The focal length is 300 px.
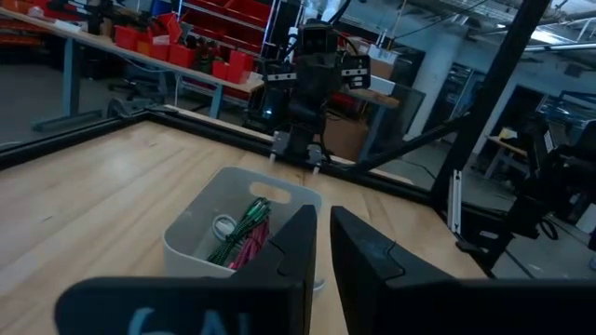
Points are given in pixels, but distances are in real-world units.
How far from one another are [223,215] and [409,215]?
1.475ft

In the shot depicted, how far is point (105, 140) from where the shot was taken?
545 mm

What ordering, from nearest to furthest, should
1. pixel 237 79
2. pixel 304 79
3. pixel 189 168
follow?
pixel 304 79 → pixel 189 168 → pixel 237 79

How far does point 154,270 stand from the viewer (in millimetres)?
304

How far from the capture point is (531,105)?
15.668ft

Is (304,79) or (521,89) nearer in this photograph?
(304,79)

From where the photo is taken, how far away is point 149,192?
1.420ft

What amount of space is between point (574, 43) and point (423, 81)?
1.986 metres

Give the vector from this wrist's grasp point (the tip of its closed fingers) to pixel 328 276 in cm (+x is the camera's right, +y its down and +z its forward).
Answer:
(2.6, 11.6, 27.1)

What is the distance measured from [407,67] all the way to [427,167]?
1691 mm

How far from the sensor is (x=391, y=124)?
2908 mm

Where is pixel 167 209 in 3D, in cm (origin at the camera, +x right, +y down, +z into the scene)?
(-18.0, 5.4, 40.7)

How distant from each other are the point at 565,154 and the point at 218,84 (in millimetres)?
2091

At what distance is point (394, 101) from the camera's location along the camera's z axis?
219.8 centimetres

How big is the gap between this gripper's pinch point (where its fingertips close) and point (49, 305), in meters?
0.263

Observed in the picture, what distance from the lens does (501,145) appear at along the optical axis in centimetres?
497.9

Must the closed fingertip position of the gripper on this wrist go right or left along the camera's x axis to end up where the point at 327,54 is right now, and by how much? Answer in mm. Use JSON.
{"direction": "right", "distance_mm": 37}

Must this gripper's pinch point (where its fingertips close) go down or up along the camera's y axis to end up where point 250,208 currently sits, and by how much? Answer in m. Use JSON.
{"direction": "down", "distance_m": 0.027}

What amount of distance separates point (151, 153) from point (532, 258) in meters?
3.620

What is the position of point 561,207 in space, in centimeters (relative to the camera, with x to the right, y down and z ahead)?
(59.7, 8.7, 68.2)

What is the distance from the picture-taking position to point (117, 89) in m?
3.582

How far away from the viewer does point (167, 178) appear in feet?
1.592

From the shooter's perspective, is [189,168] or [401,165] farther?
[401,165]

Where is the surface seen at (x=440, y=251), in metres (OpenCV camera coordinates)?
(0.253, 0.147, 0.541)

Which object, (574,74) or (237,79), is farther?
(574,74)

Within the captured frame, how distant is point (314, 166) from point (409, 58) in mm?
4901

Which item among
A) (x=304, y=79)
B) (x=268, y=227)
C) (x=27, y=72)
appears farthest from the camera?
(x=27, y=72)
